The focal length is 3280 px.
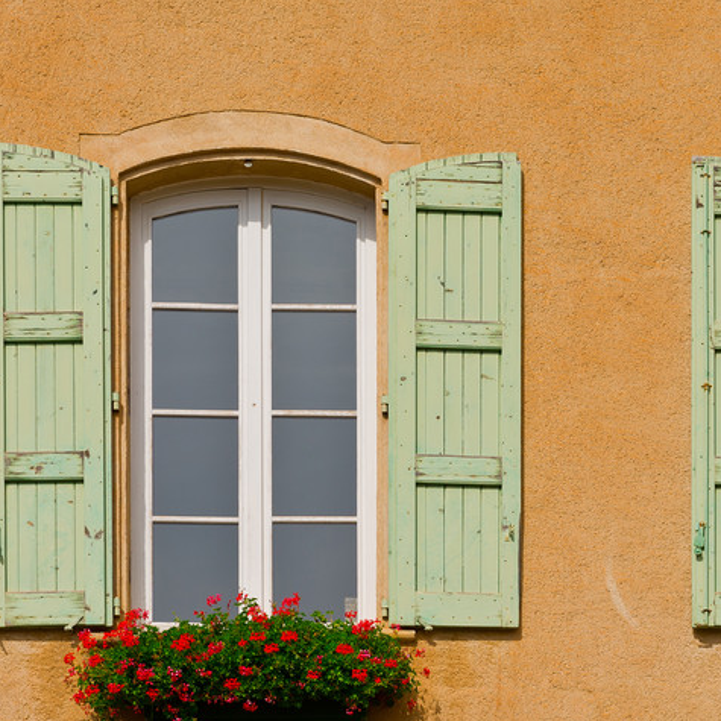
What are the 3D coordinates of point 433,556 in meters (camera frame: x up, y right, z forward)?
(-0.71, 0.26, 11.91)

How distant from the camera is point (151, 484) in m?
12.3

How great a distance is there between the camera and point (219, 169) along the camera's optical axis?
12.3 m

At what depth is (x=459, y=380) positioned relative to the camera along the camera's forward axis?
12029mm

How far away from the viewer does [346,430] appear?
40.8 ft

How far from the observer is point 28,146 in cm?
1204

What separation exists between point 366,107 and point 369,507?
4.92 ft

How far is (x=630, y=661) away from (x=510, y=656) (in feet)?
1.46

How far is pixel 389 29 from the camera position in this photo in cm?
1230

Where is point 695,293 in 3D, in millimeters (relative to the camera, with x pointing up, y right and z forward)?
(247, 1243, 12156)

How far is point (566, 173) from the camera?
1226cm

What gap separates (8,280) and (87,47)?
37.4 inches

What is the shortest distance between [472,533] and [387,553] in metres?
0.32

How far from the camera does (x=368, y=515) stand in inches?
484

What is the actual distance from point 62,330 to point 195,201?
0.92 meters

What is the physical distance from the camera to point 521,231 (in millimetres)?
12132

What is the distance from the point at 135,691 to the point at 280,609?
2.46 feet

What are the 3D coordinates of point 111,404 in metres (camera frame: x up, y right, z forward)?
(-0.16, -0.90, 11.88)
